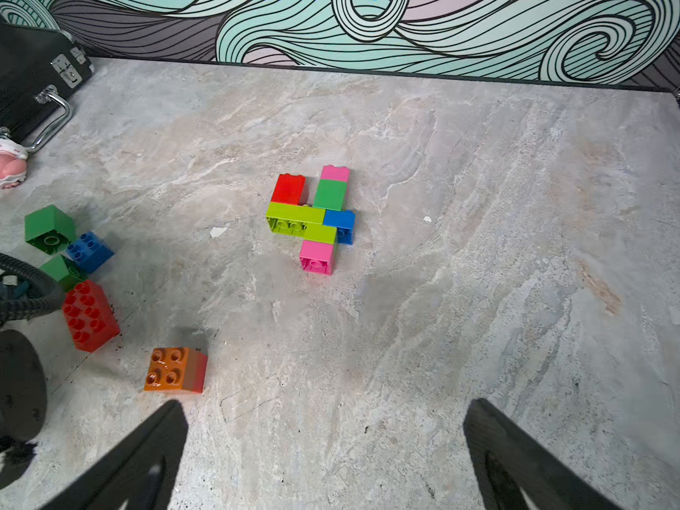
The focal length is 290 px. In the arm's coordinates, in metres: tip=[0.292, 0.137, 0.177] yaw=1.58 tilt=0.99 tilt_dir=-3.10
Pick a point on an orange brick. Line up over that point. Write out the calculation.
Orange brick: pixel (176, 372)
Where the gripper would land: (331, 426)
Offset right in the picture ≈ -0.125 m
Offset up in the picture ≈ 0.033 m
Picture right, in the arm's axes = (cos(yaw), sin(yaw)) = (cos(1.58), sin(1.58)) = (-0.009, 1.000)
Picture up, in the arm's axes = (-sin(yaw), cos(yaw)) = (-1.000, -0.009)
Move = offset right × picture right + offset up × picture up = -0.125 × (-0.009, 1.000) + 0.033 × (-1.000, -0.009) = (-0.032, -0.125) m
Goal = tip + move = (0.292, 0.137) + (-0.032, -0.125) = (0.260, 0.012) m
Length of the move = √((-0.032)² + (-0.125)²) = 0.129 m
Lined up before the move (within 0.02 m)? 0.129 ≥ 0.02, so no
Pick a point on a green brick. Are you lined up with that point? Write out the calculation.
Green brick: pixel (49, 225)
Where the gripper would land: (331, 426)
Offset right in the picture ≈ -0.322 m
Offset up in the picture ≈ 0.184 m
Picture right, in the arm's axes = (cos(yaw), sin(yaw)) = (cos(1.58), sin(1.58)) = (-0.009, 1.000)
Picture up, in the arm's axes = (-sin(yaw), cos(yaw)) = (-1.000, -0.009)
Move = offset right × picture right + offset up × picture up = -0.322 × (-0.009, 1.000) + 0.184 × (-1.000, -0.009) = (-0.181, -0.324) m
Goal = tip + move = (0.292, 0.137) + (-0.181, -0.324) = (0.111, -0.187) m
Length of the move = √((-0.181)² + (-0.324)²) = 0.371 m
Lined up (within 0.02 m)? 0.371 ≥ 0.02, so no
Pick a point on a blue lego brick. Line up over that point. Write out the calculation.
Blue lego brick: pixel (88, 252)
Where the gripper would land: (331, 426)
Offset right in the picture ≈ -0.270 m
Offset up in the picture ≈ 0.155 m
Picture right, in the arm's axes = (cos(yaw), sin(yaw)) = (cos(1.58), sin(1.58)) = (-0.009, 1.000)
Picture up, in the arm's axes = (-sin(yaw), cos(yaw)) = (-1.000, -0.009)
Move = offset right × picture right + offset up × picture up = -0.270 × (-0.009, 1.000) + 0.155 × (-1.000, -0.009) = (-0.153, -0.271) m
Goal = tip + move = (0.292, 0.137) + (-0.153, -0.271) = (0.139, -0.134) m
Length of the move = √((-0.153)² + (-0.271)²) = 0.311 m
Lined up before the move (within 0.02 m)? 0.311 ≥ 0.02, so no
